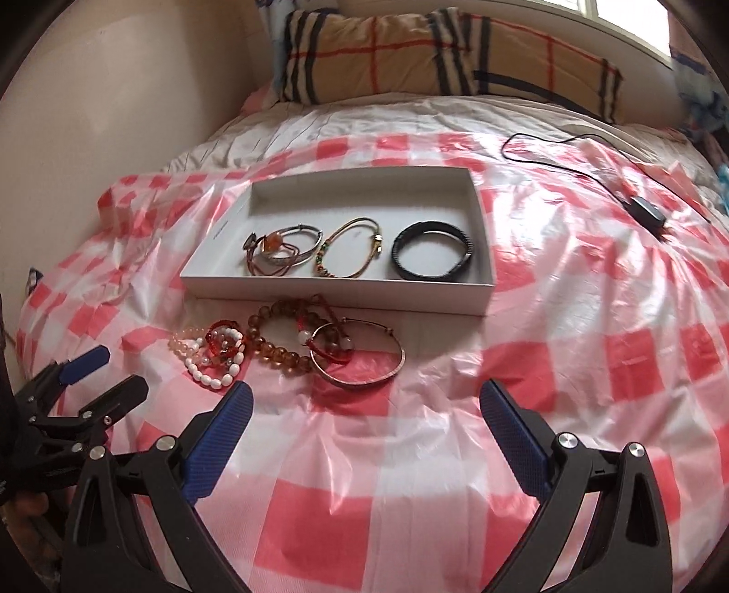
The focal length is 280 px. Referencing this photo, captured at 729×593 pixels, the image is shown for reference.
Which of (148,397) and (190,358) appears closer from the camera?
(148,397)

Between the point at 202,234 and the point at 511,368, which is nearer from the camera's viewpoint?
the point at 511,368

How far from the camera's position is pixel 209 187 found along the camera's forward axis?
38.2 cm

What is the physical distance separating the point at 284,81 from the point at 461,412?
1078mm

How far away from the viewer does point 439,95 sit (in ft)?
2.195

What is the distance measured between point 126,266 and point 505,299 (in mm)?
527

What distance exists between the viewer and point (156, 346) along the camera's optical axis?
20.6cm

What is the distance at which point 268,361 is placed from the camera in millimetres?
200

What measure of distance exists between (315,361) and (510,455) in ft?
0.453

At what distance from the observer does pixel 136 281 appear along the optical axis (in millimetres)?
268

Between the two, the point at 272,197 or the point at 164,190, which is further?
the point at 164,190

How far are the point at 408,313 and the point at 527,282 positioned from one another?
10.3 cm

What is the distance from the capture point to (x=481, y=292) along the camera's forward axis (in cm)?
18.5

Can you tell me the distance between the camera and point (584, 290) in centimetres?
17.7

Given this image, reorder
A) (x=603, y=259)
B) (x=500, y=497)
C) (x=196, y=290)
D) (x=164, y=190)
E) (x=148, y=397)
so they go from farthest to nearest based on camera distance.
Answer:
(x=164, y=190)
(x=196, y=290)
(x=603, y=259)
(x=148, y=397)
(x=500, y=497)

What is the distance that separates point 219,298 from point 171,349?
72mm

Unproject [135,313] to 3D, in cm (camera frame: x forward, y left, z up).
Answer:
(25.8, 27.8, -1.8)

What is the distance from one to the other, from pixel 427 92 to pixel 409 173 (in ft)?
2.007

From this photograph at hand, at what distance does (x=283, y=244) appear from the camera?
11.45 inches

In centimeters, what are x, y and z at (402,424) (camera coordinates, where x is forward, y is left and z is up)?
(15.5, -2.3, -7.6)

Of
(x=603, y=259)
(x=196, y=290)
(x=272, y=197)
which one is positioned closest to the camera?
(x=603, y=259)

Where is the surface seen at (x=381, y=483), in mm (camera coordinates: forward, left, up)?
(123, -9, -97)

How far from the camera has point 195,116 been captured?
727mm
